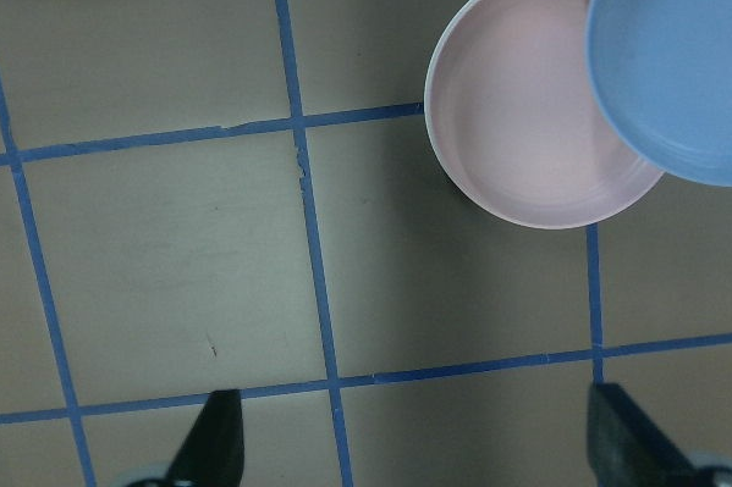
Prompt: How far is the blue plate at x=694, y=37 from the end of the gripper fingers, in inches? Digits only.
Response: 15.1

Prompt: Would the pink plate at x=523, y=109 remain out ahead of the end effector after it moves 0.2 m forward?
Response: Yes.

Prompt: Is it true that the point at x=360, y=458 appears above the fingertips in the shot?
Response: No.

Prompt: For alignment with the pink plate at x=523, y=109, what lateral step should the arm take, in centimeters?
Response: right 11.4

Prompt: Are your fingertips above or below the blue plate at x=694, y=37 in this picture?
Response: Below.

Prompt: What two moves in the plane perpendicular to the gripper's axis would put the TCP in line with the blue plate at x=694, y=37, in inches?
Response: right 8.9, up 5.7

